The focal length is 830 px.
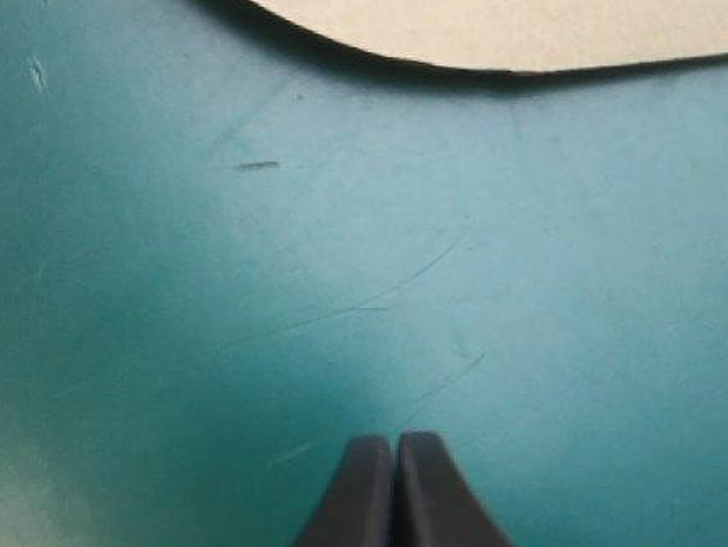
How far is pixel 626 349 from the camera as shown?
0.617 feet

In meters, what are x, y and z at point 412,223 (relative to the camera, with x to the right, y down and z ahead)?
(0.011, -0.012, 0.189)

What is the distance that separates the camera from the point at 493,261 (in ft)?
0.620

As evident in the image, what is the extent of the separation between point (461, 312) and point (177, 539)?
79 millimetres

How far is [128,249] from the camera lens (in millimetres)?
185

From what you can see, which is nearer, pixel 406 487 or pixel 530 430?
pixel 406 487

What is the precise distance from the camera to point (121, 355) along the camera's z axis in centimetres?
18.3

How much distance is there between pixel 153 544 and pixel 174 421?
26 mm

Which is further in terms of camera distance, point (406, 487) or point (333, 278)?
point (333, 278)

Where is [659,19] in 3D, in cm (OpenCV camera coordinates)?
(6.9, -6.0, 19.5)

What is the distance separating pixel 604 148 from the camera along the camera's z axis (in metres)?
0.193

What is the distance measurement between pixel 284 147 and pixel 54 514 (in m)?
0.093

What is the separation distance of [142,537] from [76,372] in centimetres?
3.8

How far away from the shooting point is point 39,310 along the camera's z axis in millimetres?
183

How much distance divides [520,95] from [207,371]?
9.5 centimetres

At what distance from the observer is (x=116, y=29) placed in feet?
0.626

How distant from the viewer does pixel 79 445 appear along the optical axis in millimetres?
180

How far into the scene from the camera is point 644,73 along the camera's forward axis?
0.640 feet

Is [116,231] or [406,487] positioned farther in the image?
[116,231]

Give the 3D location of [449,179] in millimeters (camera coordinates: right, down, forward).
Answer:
(20, -22, 191)

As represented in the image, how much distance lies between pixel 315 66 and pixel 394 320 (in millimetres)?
61
